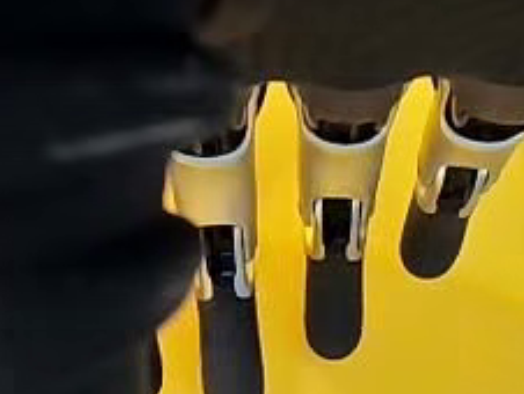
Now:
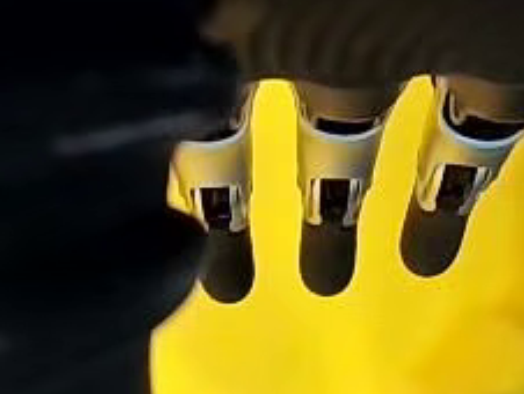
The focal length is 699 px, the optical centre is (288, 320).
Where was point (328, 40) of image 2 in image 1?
on the gripper
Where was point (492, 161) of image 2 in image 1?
on the gripper
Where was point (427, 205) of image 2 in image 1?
on the gripper
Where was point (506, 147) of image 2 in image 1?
on the gripper
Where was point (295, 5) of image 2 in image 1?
on the gripper
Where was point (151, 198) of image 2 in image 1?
on the gripper
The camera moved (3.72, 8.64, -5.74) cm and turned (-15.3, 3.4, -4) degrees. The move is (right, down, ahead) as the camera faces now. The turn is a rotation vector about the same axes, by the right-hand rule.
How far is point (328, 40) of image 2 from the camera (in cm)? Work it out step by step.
Match in image 1: it moves with the camera, so can't triangulate
Estimated depth ≈ 7.4 cm
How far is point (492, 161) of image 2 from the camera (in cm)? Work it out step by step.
Match in image 1: it moves with the camera, so can't triangulate
Estimated depth ≈ 13.2 cm
